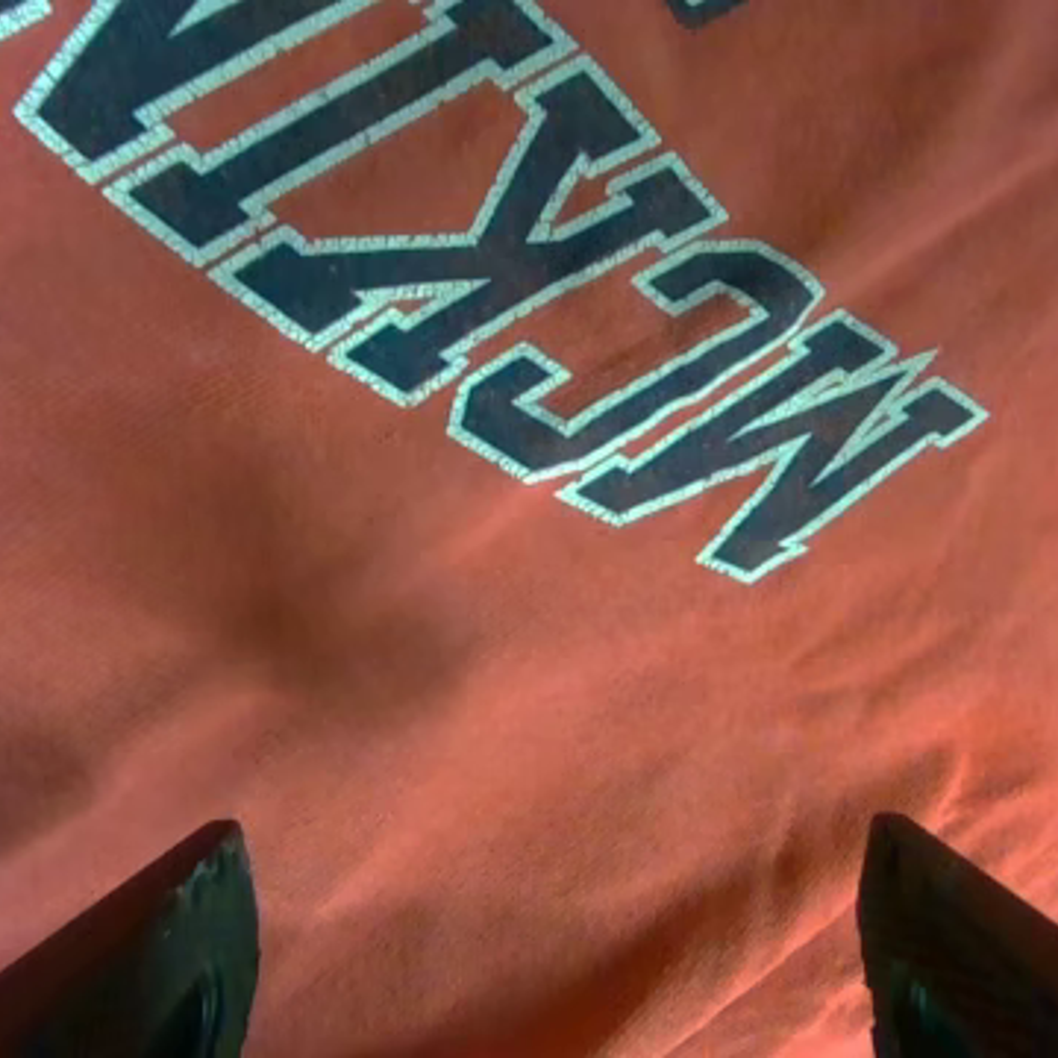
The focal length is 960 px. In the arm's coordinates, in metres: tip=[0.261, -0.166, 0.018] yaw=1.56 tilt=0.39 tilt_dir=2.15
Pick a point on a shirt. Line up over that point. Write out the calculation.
Shirt: at (501, 677)
Going straight down, the gripper lands at: (485, 749)
Gap right in the image ~ 0.003 m
Gap up in the image ~ 0.010 m
Image right, in the arm's axes = (cos(yaw), sin(yaw)) = (cos(1.56), sin(1.56)) = (0.011, 1.000)
Image up, in the arm's axes = (-sin(yaw), cos(yaw)) = (-1.000, 0.011)
Move = gap right * image right + gap up * image up = 0.003 * (0.011, 1.000) + 0.010 * (-1.000, 0.011) = (-0.010, 0.003) m
Goal = tip + move = (0.261, -0.166) + (-0.010, 0.003) = (0.251, -0.163) m
Length of the move = sqrt((-0.010)**2 + 0.003**2) = 0.010 m
Already lined up (within 0.02 m)? 0.010 < 0.02, so yes
